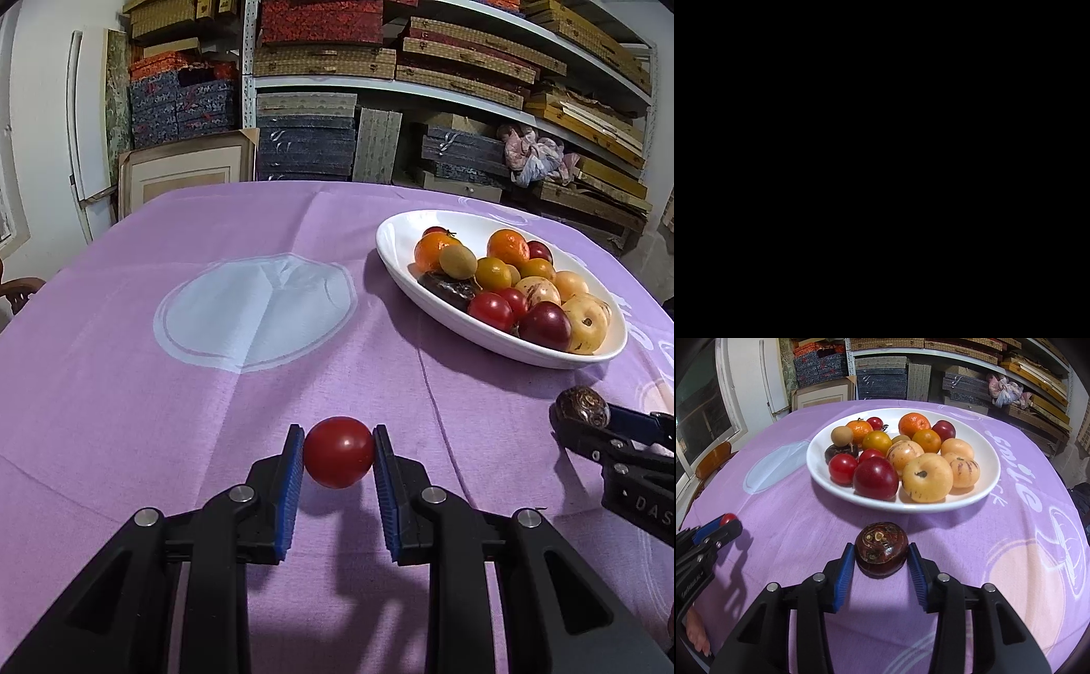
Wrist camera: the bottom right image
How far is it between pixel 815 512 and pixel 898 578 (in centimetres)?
10.5

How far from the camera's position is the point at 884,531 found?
0.116 metres

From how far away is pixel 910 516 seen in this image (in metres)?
0.146

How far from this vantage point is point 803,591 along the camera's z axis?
0.062 metres

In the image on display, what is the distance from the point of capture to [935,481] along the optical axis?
11.9 cm

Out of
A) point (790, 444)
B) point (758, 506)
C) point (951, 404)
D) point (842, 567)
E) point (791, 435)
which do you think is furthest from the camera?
point (951, 404)

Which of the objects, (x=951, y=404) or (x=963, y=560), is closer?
(x=963, y=560)

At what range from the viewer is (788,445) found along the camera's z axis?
0.281m

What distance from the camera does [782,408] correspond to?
1.041 metres

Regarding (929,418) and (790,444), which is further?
(790,444)

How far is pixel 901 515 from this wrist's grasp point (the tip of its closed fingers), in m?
0.039

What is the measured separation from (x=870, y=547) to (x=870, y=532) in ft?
0.043

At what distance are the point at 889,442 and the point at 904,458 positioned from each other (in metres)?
0.043

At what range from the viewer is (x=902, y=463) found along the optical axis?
0.151 metres

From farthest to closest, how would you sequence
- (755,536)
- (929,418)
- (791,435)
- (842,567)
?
1. (791,435)
2. (929,418)
3. (755,536)
4. (842,567)

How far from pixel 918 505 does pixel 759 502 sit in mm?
206

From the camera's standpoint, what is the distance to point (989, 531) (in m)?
0.132

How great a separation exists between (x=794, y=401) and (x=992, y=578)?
1650 millimetres

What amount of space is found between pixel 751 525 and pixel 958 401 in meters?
1.278

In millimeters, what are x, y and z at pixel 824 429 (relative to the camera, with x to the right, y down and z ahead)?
(-87, -124, 216)

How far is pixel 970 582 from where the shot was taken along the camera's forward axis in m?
0.102

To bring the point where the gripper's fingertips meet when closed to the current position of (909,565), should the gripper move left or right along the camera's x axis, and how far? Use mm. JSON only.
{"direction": "right", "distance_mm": 20}

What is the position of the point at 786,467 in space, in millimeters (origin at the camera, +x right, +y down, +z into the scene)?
(-153, -66, 222)

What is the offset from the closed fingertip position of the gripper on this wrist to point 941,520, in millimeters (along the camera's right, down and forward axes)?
(58, -25, 15)

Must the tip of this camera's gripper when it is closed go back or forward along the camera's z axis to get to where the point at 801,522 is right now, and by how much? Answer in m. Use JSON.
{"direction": "forward", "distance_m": 0.021}

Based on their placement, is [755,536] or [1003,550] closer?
[1003,550]

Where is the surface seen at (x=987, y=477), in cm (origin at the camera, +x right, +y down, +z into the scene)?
(11.6, -3.3, 14.2)
